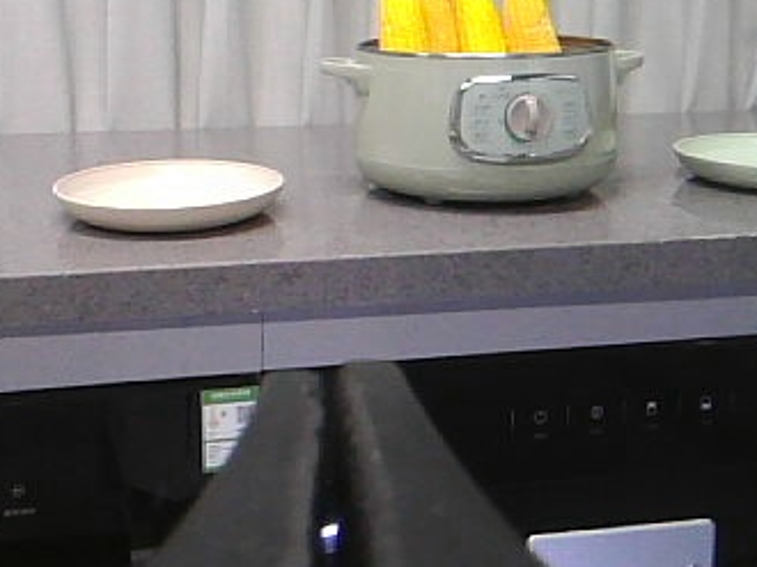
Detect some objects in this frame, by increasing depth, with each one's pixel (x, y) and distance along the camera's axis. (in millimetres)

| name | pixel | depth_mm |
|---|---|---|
| gray-green electric cooking pot | [453, 127] | 946 |
| beige shallow plate | [180, 193] | 1019 |

